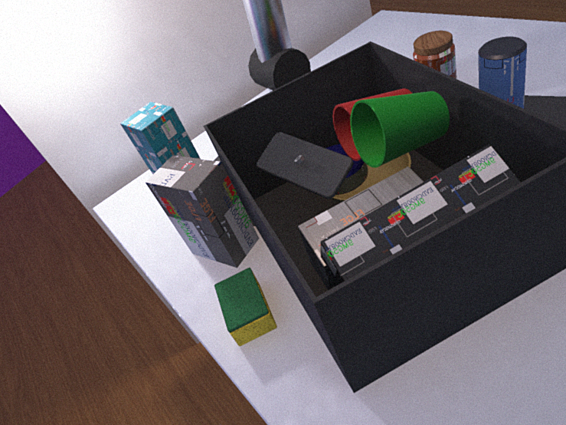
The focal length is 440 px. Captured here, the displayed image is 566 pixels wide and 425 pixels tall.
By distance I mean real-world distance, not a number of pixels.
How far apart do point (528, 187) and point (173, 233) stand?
57.6 cm

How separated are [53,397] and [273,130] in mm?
1207

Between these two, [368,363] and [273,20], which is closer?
[368,363]

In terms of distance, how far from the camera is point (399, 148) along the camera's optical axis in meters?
0.527

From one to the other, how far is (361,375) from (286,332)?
12.8 cm

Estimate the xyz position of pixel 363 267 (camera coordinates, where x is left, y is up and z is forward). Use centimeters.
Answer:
(-7.9, -5.4, 43.7)

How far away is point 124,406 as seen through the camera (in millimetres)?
1279

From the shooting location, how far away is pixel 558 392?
1.387 ft

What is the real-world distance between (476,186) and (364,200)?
0.451ft

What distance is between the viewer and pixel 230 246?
657 millimetres

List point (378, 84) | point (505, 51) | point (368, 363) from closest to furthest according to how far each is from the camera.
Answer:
point (368, 363), point (505, 51), point (378, 84)

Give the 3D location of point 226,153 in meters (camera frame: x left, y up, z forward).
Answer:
(0.092, 0.095, 0.715)

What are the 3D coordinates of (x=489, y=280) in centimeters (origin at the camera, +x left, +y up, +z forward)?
(-21.5, -7.1, 46.2)

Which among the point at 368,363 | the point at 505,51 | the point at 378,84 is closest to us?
the point at 368,363

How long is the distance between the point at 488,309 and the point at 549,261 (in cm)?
8.4

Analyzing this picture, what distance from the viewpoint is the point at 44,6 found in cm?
80.4

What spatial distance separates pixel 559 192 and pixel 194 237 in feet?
1.568

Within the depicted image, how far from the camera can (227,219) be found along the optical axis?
641mm

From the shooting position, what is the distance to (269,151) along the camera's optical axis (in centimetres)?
68.3

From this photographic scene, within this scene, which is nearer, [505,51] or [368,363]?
[368,363]

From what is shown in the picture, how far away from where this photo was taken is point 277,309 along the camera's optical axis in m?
0.597

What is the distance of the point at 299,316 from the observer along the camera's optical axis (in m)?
0.578
